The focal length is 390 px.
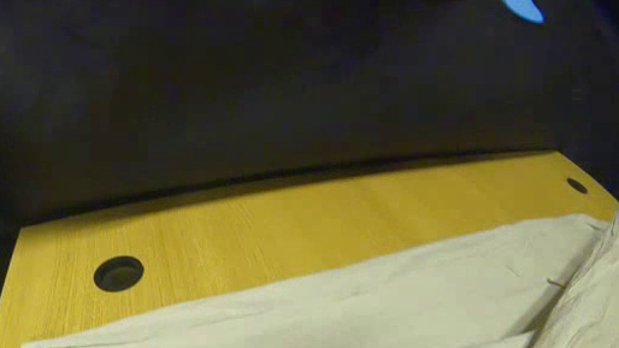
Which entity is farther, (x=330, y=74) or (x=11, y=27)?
(x=330, y=74)

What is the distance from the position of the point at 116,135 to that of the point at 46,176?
3.02 inches

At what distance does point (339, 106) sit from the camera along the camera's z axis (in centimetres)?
37.2

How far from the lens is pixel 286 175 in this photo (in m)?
0.406

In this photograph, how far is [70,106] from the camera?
0.255 meters

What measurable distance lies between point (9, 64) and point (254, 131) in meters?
0.215

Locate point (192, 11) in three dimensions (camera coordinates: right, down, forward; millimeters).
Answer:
(-68, -140, 258)

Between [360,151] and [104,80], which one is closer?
[104,80]

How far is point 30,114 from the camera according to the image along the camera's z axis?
0.240m

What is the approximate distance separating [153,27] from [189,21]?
0.027 metres

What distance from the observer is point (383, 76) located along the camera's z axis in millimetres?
367

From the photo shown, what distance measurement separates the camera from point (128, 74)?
265 millimetres

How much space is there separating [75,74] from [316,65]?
0.197 metres

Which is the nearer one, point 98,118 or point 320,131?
point 98,118

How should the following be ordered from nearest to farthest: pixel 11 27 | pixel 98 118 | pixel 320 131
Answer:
pixel 11 27, pixel 98 118, pixel 320 131

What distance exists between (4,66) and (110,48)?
0.079m

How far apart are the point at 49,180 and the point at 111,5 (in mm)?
184

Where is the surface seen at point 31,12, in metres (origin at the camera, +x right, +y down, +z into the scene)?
(-0.161, -0.142, 0.197)

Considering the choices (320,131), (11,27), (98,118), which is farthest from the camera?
(320,131)

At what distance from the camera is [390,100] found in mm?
390

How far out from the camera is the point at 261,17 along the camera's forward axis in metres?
0.286

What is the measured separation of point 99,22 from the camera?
0.229 m

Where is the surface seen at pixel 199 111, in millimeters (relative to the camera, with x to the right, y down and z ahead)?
(-88, -61, 315)
